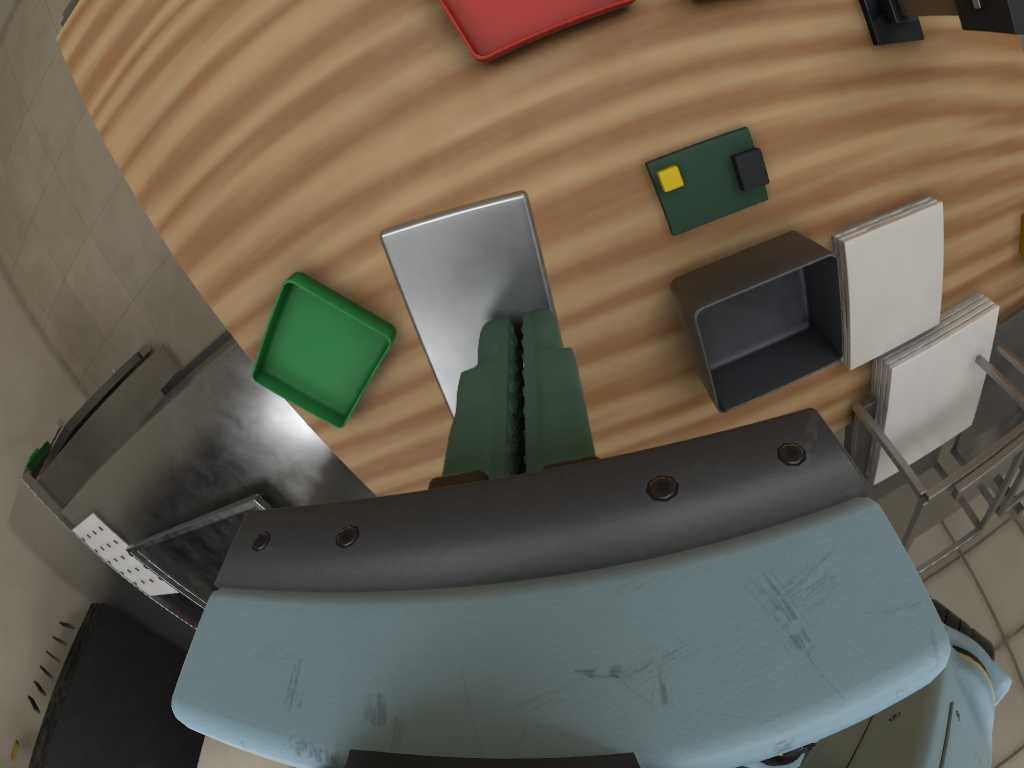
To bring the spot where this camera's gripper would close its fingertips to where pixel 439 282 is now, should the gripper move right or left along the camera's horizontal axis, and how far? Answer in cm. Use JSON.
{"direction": "left", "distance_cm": 2.8}

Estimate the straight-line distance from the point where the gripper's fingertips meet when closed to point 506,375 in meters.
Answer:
0.038

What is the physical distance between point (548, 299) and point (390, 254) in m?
0.055

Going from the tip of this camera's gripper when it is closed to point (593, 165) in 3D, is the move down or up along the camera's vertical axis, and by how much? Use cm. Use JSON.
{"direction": "up", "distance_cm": 17.7}

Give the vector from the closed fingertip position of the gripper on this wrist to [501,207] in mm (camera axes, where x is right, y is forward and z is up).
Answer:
(-7, -26, 38)

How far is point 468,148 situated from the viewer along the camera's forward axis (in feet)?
1.114

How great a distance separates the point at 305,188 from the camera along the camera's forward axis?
13.94 inches

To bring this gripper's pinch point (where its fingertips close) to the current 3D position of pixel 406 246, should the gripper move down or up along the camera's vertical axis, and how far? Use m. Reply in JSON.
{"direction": "up", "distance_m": 0.028}

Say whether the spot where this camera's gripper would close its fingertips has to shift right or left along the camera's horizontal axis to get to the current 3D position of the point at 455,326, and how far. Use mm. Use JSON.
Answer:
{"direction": "left", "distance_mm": 24}

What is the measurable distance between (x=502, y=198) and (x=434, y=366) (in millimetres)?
66

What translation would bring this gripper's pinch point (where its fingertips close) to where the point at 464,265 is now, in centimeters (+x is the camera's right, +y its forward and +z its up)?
(-1.9, -1.5, 2.2)

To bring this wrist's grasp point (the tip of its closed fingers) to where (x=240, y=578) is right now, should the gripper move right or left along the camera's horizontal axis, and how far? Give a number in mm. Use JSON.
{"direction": "left", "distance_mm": 53}

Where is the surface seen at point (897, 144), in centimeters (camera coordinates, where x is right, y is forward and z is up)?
(42.8, 29.3, 26.6)

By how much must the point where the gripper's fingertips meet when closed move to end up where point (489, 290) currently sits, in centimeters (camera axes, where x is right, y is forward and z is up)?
(-1.1, -1.0, 1.5)

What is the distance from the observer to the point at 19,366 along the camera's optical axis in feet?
4.098

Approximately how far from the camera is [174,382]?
1.349m

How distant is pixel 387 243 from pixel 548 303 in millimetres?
57

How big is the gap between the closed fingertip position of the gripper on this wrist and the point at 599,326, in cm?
30.4

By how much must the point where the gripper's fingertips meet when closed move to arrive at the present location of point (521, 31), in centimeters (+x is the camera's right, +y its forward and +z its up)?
(0.4, 12.4, 27.4)

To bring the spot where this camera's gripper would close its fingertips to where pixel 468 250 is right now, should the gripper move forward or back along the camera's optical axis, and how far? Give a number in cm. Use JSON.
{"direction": "back", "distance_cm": 1.8}
